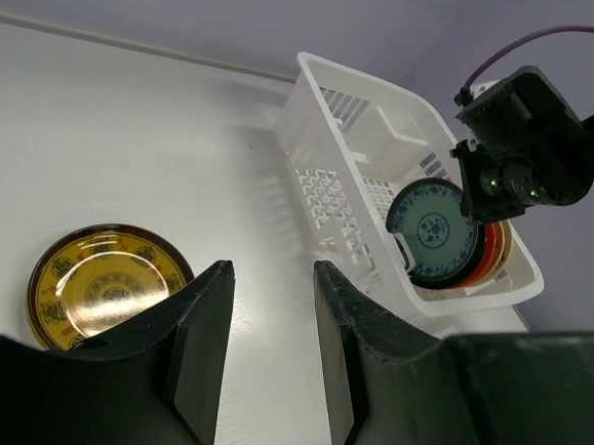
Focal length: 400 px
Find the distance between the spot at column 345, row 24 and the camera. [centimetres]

79.4 centimetres

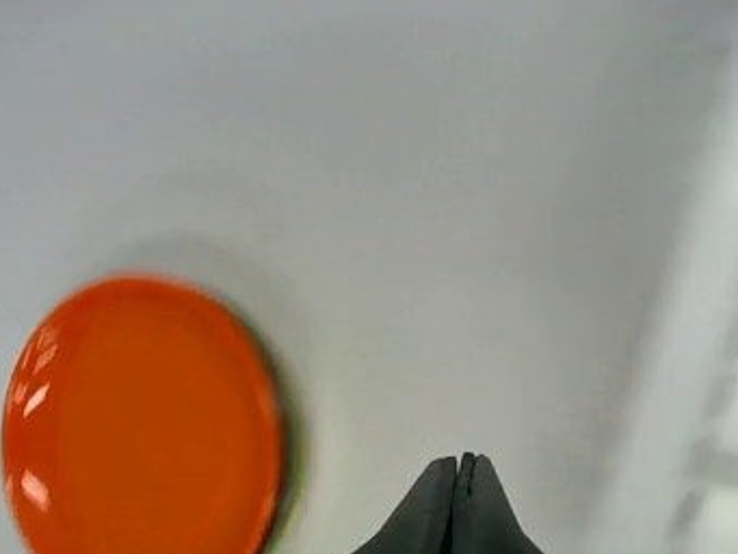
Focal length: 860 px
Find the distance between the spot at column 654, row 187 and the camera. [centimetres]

35.3 centimetres

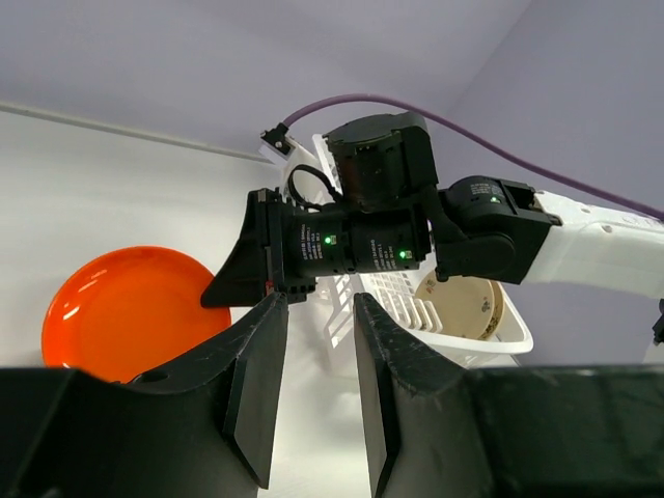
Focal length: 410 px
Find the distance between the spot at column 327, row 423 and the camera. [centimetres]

48.8 centimetres

